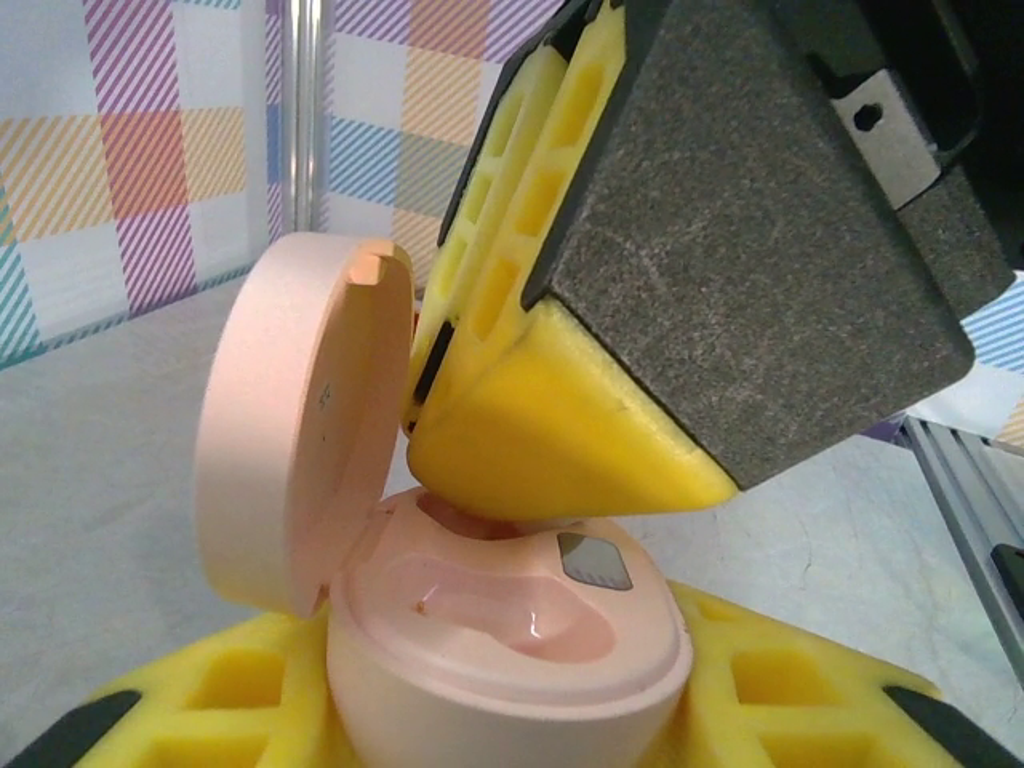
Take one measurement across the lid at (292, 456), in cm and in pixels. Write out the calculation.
Actual size ≈ 3.6 cm
Edge pixels: (263, 608), (334, 237)
Size in the image = √((334 − 263)² + (608 − 237)²) = 378 px
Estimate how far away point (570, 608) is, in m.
0.07
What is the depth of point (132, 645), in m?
0.29
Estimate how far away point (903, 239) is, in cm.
6.4
